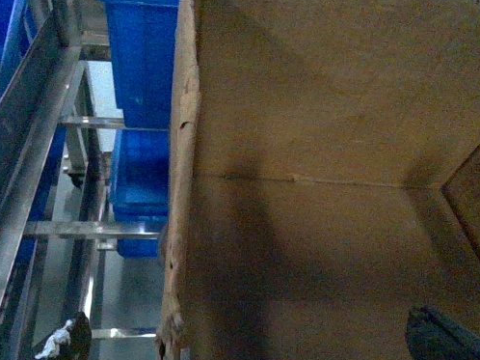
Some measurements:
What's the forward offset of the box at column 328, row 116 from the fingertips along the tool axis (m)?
0.282 m

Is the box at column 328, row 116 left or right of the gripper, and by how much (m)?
right 0.087 m

